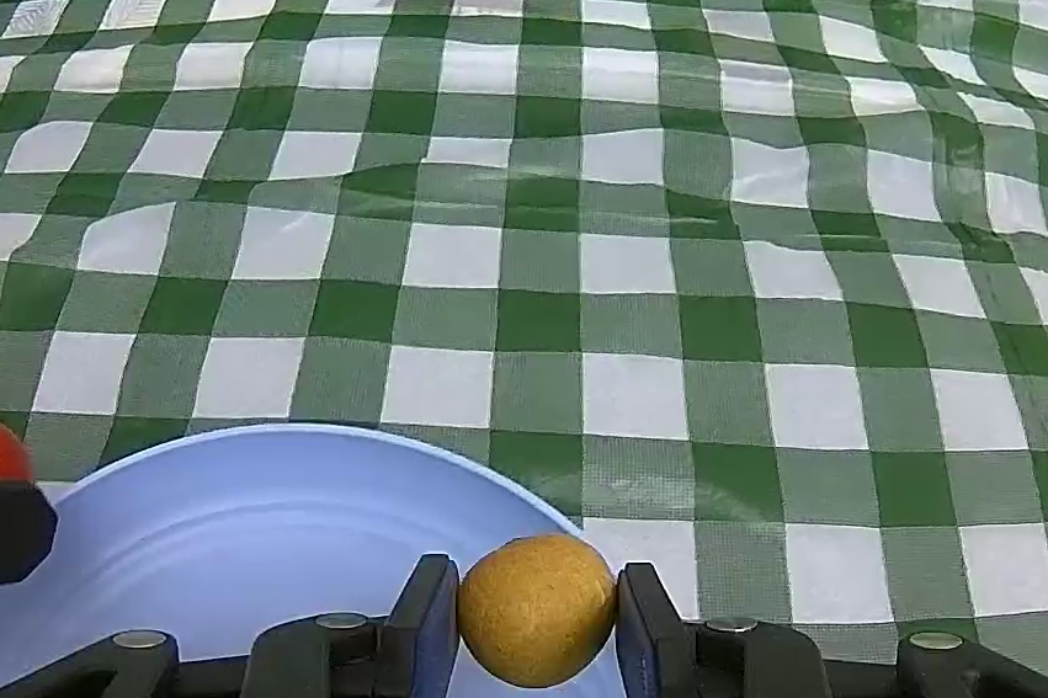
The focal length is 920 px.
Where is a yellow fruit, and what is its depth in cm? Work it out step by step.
Pixel: (538, 609)
Edges: (503, 546), (576, 676)
Size in the image = √((576 − 503)² + (676 − 546)²) = 149 px
Physical size ≈ 2.3 cm
Depth = focal length × physical size / size in the image = 920 × 2.3 / 149 = 14.2 cm
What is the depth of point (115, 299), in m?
0.30
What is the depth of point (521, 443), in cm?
27.9
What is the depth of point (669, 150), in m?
0.37
